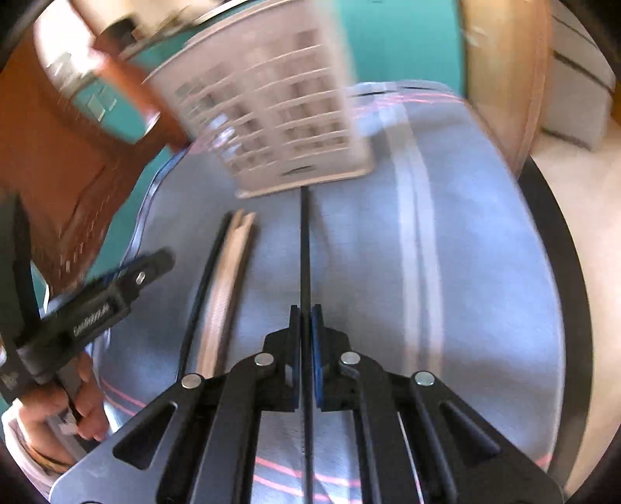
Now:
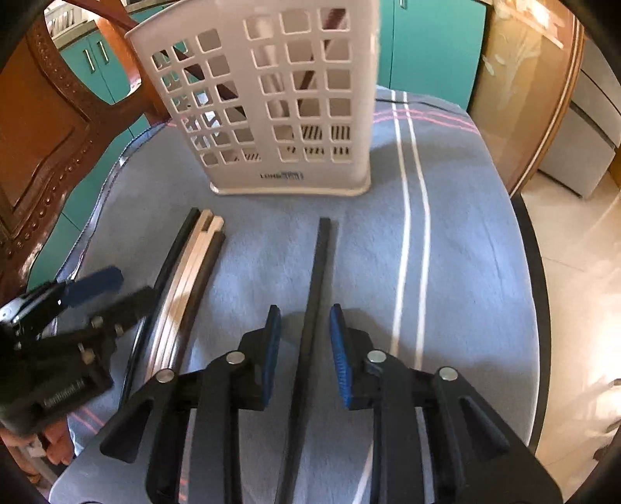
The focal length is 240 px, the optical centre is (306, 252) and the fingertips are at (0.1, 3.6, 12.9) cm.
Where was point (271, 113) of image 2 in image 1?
[276, 121]
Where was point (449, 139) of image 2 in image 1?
[437, 113]
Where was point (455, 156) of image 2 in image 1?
[444, 126]
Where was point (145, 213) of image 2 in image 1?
[183, 228]
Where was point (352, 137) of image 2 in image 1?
[342, 128]
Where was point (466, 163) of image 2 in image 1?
[455, 130]
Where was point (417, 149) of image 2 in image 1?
[411, 127]
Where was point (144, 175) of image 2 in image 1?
[177, 197]
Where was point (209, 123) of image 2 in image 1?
[230, 137]
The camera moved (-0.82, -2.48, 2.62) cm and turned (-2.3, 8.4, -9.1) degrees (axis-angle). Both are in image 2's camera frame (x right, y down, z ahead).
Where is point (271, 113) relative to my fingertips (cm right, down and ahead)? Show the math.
In image 1: (276, 121)
Lens distortion: too large to triangulate
Estimated depth: about 12.4 cm
Right of the camera: about -2.1 cm
Down from the camera: about -8.2 cm
Offset = (right, down, depth) - fingertips = (-2.1, -8.2, 12.4) - (0.1, 3.6, 12.9) = (-2.2, -11.8, -0.5) cm
Between the fingers? no
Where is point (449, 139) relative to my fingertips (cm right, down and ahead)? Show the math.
In image 1: (437, 113)
Lens distortion: too large to triangulate
Estimated depth: about 17.7 cm
Right of the camera: about 13.3 cm
Down from the camera: about -10.6 cm
Offset = (right, down, depth) - fingertips = (13.3, -10.6, 17.7) - (0.1, 3.6, 12.9) = (13.2, -14.2, 4.8) cm
Between the fingers? no
